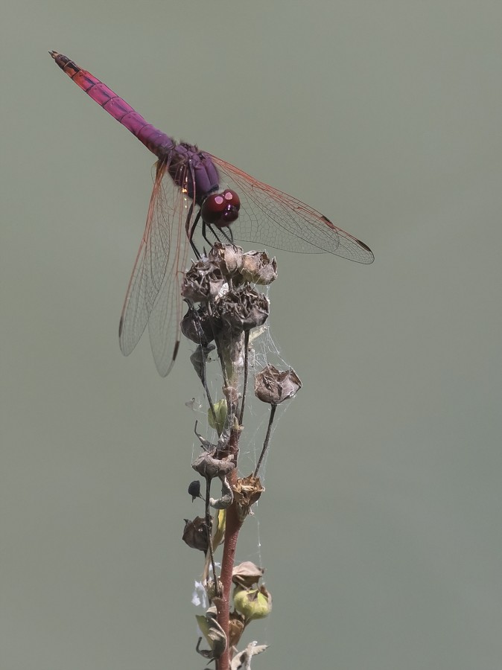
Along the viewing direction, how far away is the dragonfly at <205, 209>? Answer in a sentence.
The estimated depth of the dragonfly at <205, 209> from the camera is 152 millimeters.

